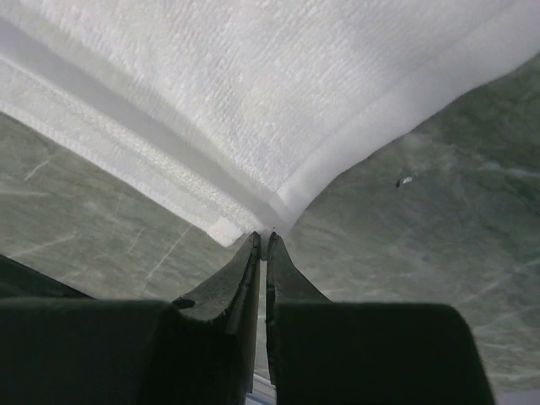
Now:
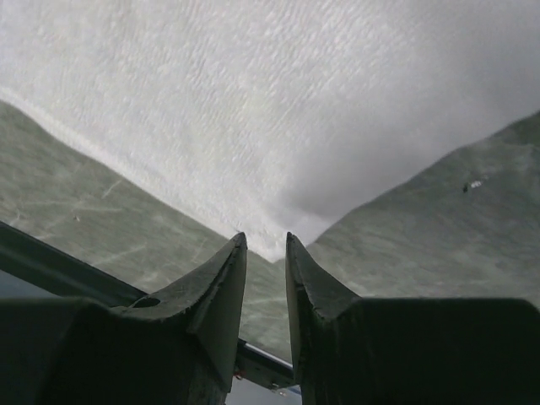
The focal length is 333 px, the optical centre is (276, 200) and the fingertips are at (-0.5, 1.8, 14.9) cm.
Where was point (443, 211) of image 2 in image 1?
[378, 205]
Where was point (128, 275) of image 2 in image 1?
[54, 269]
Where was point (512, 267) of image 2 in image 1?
[436, 261]
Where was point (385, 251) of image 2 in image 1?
[324, 244]
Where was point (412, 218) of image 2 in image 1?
[349, 211]
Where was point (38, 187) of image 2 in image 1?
out of view
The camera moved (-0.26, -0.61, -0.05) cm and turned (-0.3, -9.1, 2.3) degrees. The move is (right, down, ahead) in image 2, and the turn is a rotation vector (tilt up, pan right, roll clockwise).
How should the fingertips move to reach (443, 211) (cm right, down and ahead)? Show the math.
Match in image 1: (378, 205)
Lens distortion: small
Corrected for the turn = (378, 205) rotated by (0.3, 9.1, -2.3) degrees = (439, 198)
Disparity in y = 198 - 211 = -13 px
Pixels from centre = 198 - 200 = -2 px
Depth = (focal length * move down - pixels from centre * move ahead) / disparity = (333 * (-0.61) - (-2) * (-0.05)) / (-13) = (-203.13 - 0.1) / (-13) = -203.23 / (-13) = 15.6 cm
Right of the camera = (x - centre x) * depth / focal length = (443 - 276) * 15.6 / 333 = 7.8 cm
Down from the camera = (y - centre y) * depth / focal length = (211 - 200) * 15.6 / 333 = 0.5 cm
Offset = (right, down, depth) - fingertips = (7.8, 0.5, 15.6) - (-0.5, 1.8, 14.9) = (8.3, -1.3, 0.7) cm
Between the fingers? no
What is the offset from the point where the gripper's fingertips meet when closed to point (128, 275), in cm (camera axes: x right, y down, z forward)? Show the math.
Match in image 1: (54, 269)
Lens distortion: small
Corrected for the turn = (54, 269) rotated by (0.3, 9.1, -2.3) degrees = (126, 269)
Disparity in y = 269 - 275 = -6 px, too small to triangulate
Depth ≈ 30.0 cm
Right of the camera ≈ -13.5 cm
Down from the camera ≈ 6.8 cm
Offset = (right, down, depth) - fingertips = (-13.5, 6.8, 30.0) - (-0.5, 1.8, 14.9) = (-13.0, 5.0, 15.1) cm
Between the fingers? no
